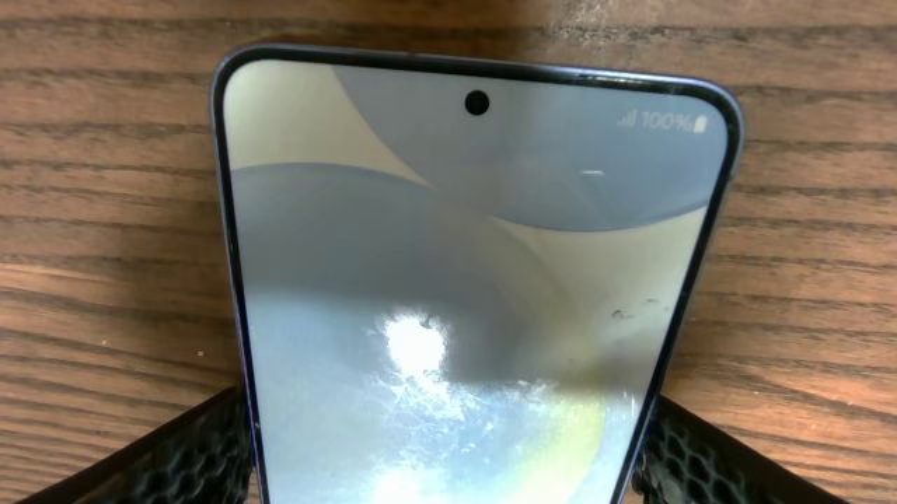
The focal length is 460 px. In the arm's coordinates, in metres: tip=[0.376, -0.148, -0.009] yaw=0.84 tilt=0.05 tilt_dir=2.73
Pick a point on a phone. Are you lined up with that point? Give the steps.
Phone: at (471, 200)
Where the gripper would land: (445, 413)
Gap right in the image ≈ 0.003 m
Gap up in the image ≈ 0.047 m
Image right, in the arm's axes = (cos(yaw), sin(yaw)) = (cos(0.84), sin(0.84)) = (0.667, 0.745)
Image up, in the arm's axes = (-sin(yaw), cos(yaw)) = (-0.745, 0.667)
Move = gap right × image right + gap up × image up = 0.003 × (0.667, 0.745) + 0.047 × (-0.745, 0.667) = (-0.033, 0.034) m
Goal = tip + move = (0.376, -0.148) + (-0.033, 0.034) = (0.343, -0.114) m
Length of the move = √((-0.033)² + 0.034²) = 0.047 m
Lined up (within 0.02 m)? 0.047 ≥ 0.02, so no
